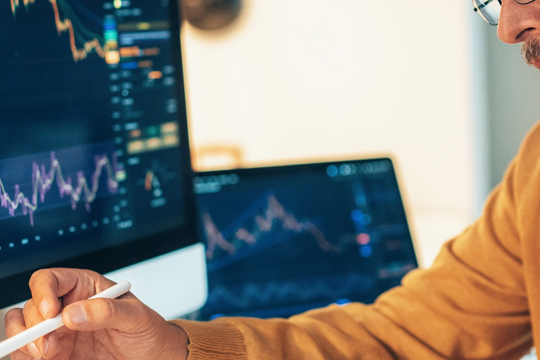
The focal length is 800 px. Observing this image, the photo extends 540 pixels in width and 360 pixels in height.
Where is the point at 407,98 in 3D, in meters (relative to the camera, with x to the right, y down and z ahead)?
(0.29, -0.17, 1.68)

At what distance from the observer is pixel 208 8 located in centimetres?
169

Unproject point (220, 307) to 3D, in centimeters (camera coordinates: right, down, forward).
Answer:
(-7, 19, 119)

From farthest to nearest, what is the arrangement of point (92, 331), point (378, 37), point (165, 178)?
point (378, 37) > point (165, 178) > point (92, 331)

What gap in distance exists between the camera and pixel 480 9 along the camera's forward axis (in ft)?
3.06

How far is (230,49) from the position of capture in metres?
1.80

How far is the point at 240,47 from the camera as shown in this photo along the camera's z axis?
1.79m

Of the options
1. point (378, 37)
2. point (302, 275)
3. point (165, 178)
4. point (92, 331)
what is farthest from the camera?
point (378, 37)

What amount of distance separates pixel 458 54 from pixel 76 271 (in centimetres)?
106

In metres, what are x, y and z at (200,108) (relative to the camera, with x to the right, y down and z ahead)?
(-0.16, -0.16, 1.85)

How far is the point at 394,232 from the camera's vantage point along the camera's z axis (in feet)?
4.13

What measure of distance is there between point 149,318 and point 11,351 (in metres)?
0.13

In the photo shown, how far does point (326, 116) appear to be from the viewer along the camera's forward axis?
1758 mm

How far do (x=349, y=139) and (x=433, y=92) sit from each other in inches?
8.4

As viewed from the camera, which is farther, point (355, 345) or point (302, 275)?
point (302, 275)

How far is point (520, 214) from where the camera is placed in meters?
0.99

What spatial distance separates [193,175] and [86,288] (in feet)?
0.97

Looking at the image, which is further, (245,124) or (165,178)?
(245,124)

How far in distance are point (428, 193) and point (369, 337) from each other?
0.82 m

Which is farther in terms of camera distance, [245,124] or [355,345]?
[245,124]

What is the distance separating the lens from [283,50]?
1759 mm

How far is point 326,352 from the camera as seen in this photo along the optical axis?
896mm

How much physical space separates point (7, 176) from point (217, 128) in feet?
3.54
